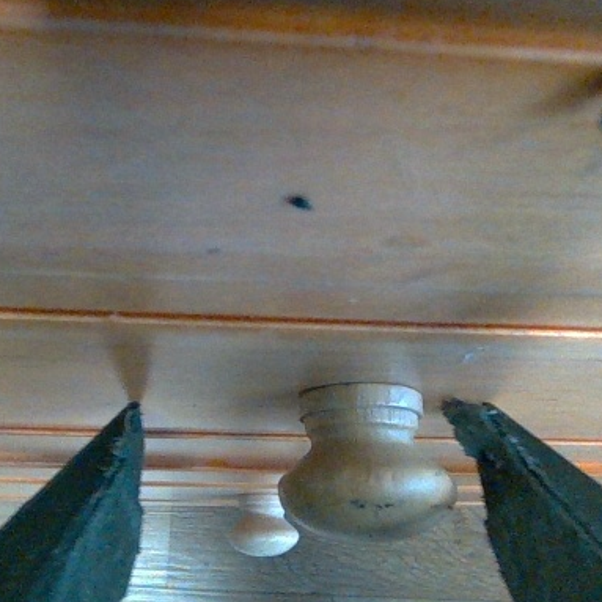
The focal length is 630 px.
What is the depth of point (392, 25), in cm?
3.6
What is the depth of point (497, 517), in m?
0.09
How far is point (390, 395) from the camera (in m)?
0.09
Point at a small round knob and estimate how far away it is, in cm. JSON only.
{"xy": [363, 486], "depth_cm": 8.1}
